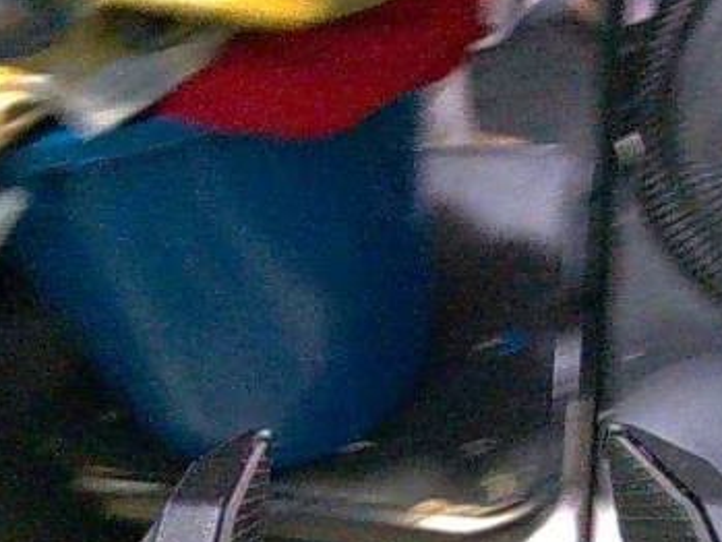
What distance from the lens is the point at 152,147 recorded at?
36.6cm

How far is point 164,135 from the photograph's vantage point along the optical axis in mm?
363

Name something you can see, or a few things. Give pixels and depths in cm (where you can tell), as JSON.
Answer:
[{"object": "metal rack", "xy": [369, 518], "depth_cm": 51.6}, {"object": "blue basket", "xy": [228, 261]}]

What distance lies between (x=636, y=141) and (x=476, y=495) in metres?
0.29

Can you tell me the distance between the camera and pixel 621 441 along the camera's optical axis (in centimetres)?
10.7

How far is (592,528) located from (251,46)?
382 millimetres

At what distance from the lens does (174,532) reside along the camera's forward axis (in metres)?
0.08

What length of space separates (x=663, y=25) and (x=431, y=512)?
370 mm

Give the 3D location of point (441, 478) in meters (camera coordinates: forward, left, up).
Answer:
(0.523, -0.051, -0.132)

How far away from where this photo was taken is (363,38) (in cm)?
34.0

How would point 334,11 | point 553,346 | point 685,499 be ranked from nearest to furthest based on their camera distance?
point 685,499 < point 334,11 < point 553,346

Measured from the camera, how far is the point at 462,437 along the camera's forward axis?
1.763ft

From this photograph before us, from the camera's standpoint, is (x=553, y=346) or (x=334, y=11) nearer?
(x=334, y=11)

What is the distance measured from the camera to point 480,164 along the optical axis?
68.5 cm

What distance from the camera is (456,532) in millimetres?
501

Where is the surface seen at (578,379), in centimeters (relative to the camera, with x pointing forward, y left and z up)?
(54.3, -14.1, -7.1)

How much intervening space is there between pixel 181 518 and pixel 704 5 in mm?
600
